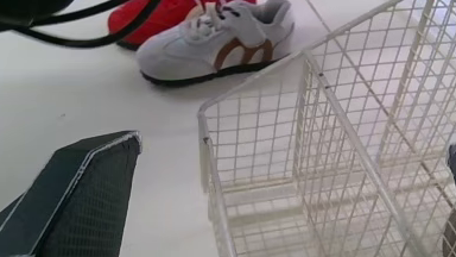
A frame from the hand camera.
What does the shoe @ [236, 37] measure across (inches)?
Roughly 2.7 in.
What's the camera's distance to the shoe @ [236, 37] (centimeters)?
Roughly 45.2 cm.
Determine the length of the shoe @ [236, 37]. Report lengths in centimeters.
Roughly 16.8 cm.
